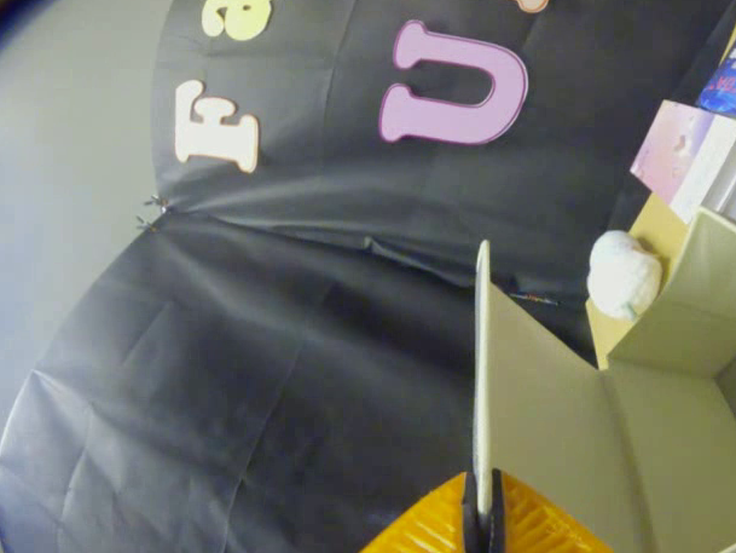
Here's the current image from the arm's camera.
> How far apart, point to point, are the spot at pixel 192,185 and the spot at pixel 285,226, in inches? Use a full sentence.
Going straight from the spot at pixel 192,185 to the spot at pixel 285,226 covers 13.6 inches.
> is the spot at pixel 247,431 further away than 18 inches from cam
yes
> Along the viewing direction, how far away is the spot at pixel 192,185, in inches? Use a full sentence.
The z-distance from the camera to the spot at pixel 192,185 is 41.6 inches.
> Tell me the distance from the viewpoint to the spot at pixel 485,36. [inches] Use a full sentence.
The distance between the lens and the spot at pixel 485,36 is 25.0 inches.
